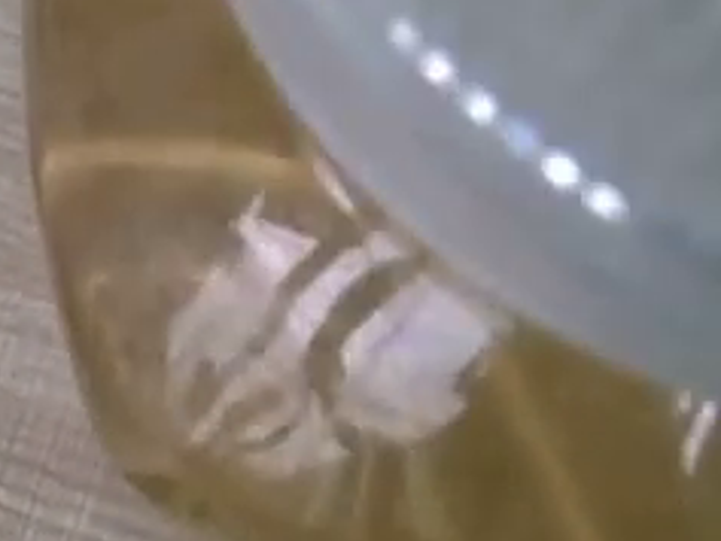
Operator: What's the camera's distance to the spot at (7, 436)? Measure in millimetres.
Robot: I'd say 181 millimetres.
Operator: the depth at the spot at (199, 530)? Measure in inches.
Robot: 7 inches or so.
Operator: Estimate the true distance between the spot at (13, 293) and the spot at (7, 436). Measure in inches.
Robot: approx 1 inch
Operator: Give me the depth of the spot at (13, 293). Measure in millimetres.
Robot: Its depth is about 186 millimetres.
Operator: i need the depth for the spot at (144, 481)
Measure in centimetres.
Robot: 18 centimetres or so.
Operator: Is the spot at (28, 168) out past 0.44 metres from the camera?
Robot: No
